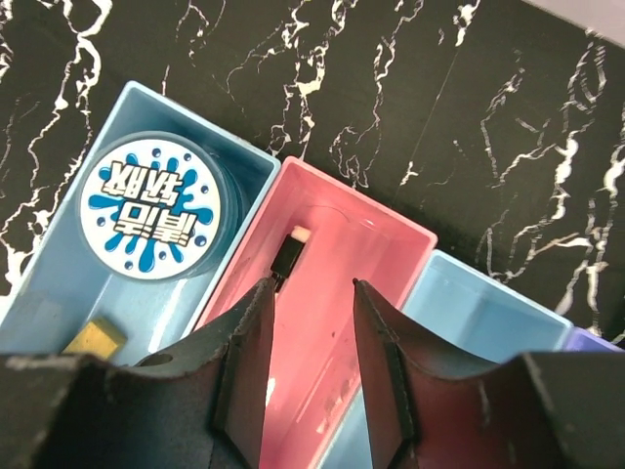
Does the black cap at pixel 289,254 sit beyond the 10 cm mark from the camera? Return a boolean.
true
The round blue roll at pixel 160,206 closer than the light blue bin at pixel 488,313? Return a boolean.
true
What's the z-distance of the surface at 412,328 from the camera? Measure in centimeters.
9.6 cm
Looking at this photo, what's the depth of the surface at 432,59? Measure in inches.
9.4 in
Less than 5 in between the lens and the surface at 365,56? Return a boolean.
false
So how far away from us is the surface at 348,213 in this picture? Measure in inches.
8.9 in
